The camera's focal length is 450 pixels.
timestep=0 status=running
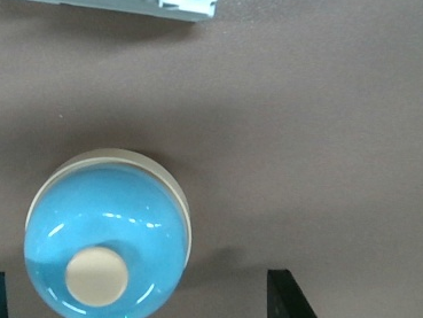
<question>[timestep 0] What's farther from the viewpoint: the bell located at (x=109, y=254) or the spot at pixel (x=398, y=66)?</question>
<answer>the spot at pixel (x=398, y=66)</answer>
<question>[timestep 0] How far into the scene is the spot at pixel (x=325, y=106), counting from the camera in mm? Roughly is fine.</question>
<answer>177mm</answer>
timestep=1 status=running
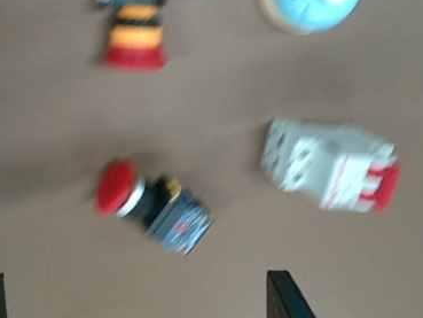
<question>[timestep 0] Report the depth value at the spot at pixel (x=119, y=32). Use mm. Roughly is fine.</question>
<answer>161mm</answer>
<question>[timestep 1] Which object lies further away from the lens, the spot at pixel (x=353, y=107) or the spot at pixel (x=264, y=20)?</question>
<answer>the spot at pixel (x=353, y=107)</answer>
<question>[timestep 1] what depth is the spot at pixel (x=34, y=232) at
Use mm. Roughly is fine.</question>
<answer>313mm</answer>
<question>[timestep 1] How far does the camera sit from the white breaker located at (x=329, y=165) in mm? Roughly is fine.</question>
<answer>296mm</answer>
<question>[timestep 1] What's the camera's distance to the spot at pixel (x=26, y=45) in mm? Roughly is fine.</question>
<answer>259mm</answer>
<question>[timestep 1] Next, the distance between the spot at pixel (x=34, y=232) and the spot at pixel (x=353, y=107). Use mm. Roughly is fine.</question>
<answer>258mm</answer>
